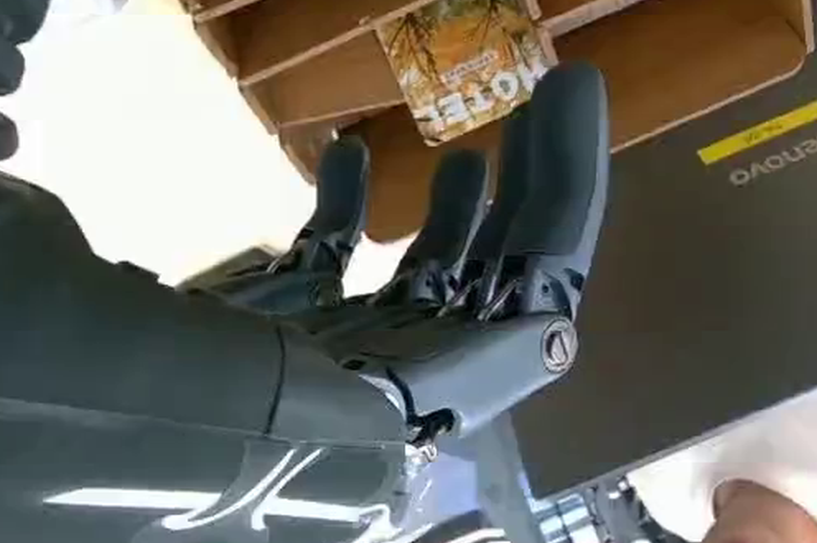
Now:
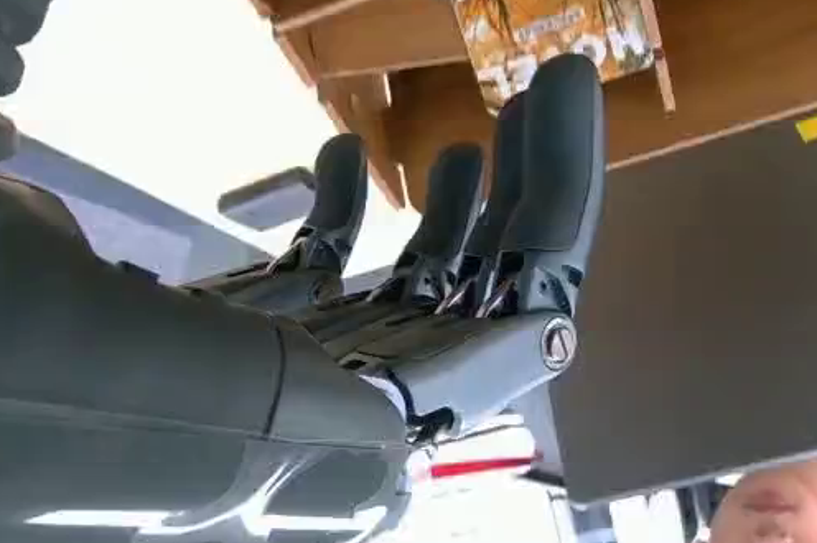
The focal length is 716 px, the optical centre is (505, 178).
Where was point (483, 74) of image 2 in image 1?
[418, 113]
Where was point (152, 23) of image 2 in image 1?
[119, 114]
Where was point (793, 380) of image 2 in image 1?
[717, 362]
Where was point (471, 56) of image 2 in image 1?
[407, 99]
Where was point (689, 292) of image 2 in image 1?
[621, 301]
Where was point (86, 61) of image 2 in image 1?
[56, 154]
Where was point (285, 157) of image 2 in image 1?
[244, 238]
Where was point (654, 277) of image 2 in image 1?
[590, 293]
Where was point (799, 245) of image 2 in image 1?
[711, 250]
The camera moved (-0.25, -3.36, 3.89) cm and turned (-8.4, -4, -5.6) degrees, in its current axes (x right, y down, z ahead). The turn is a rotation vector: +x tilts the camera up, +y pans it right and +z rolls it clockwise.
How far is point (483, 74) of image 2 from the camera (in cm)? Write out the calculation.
In image 1: (418, 113)
Lens distortion: small
Corrected for the turn = (418, 113) rotated by (8.4, 4, 5.6) degrees = (479, 0)
Parallax in y = 0 - 74 = -74 px
Pixels from centre = 0 - 178 = -178 px
Depth = (focal length * move down - pixels from centre * move ahead) / parallax = (716 * (-3.36) - (-178) * 3.89) / (-74) = (-2405.76 - (-692.42)) / (-74) = -1713.34 / (-74) = 23.2 cm
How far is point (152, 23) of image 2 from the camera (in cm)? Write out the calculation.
In image 1: (119, 114)
Lens distortion: small
Corrected for the turn = (119, 114) rotated by (8.4, 4, 5.6) degrees = (185, -25)
Parallax in y = -25 - 23 = -48 px
Pixels from centre = -25 - 178 = -203 px
Depth = (focal length * move down - pixels from centre * move ahead) / parallax = (716 * (-3.36) - (-203) * 3.89) / (-48) = (-2405.76 - (-789.67)) / (-48) = -1616.09 / (-48) = 33.7 cm
